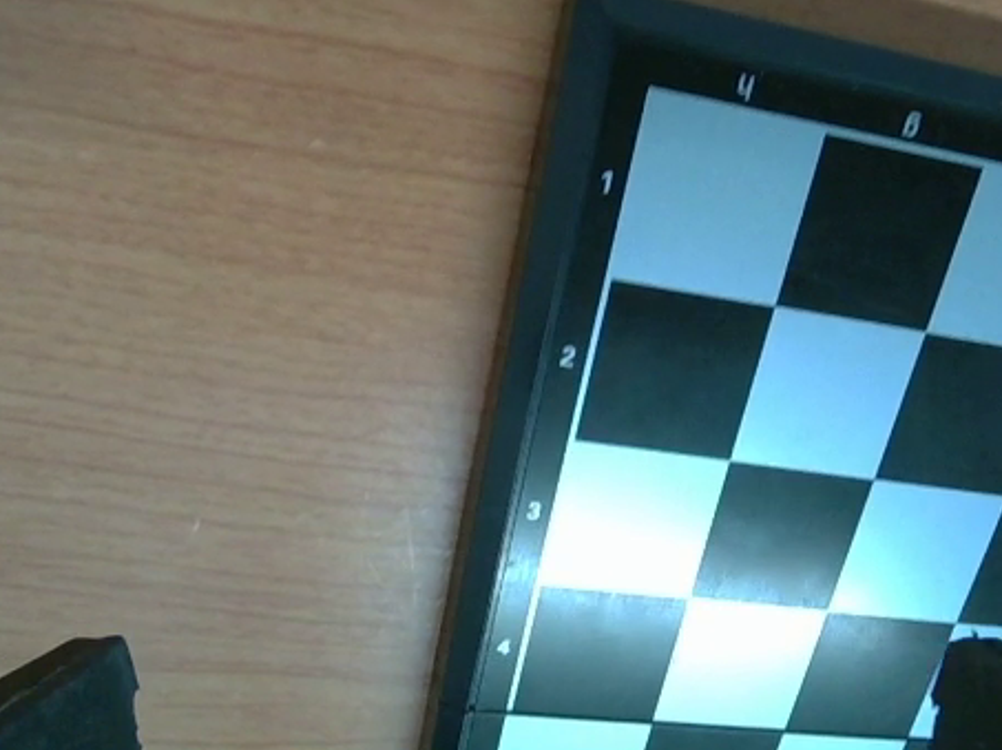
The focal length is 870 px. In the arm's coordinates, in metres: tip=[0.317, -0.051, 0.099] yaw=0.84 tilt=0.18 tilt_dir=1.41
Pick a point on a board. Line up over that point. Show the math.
Board: at (874, 377)
Going straight down, the gripper lands at: (472, 425)
Error right in the picture ≈ 0.078 m
Error up in the picture ≈ 0.009 m
Picture right, in the arm's axes = (cos(yaw), sin(yaw)) = (cos(0.84), sin(0.84)) = (0.667, 0.745)
Picture up, in the arm's axes = (-sin(yaw), cos(yaw)) = (-0.745, 0.667)
Move = error right × picture right + error up × picture up = 0.078 × (0.667, 0.745) + 0.009 × (-0.745, 0.667) = (0.045, 0.064) m
Goal = tip + move = (0.317, -0.051) + (0.045, 0.064) = (0.362, 0.013) m
Length of the move = √(0.045² + 0.064²) = 0.078 m
Lined up already (within 0.02 m)? 0.078 ≥ 0.02, so no
